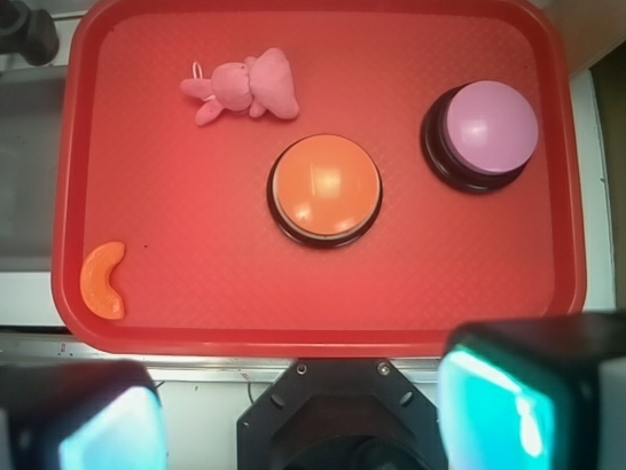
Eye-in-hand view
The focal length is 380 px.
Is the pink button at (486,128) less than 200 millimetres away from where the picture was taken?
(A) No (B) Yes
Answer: A
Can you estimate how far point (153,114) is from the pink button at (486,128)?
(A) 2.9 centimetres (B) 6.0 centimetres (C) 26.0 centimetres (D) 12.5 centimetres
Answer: C
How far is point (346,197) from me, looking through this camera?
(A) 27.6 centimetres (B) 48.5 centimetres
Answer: A
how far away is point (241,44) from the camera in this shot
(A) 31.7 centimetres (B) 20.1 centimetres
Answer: A
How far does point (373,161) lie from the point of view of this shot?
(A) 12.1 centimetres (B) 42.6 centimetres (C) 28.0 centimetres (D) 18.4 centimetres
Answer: C
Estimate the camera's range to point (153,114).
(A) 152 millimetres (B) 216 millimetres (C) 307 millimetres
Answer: C
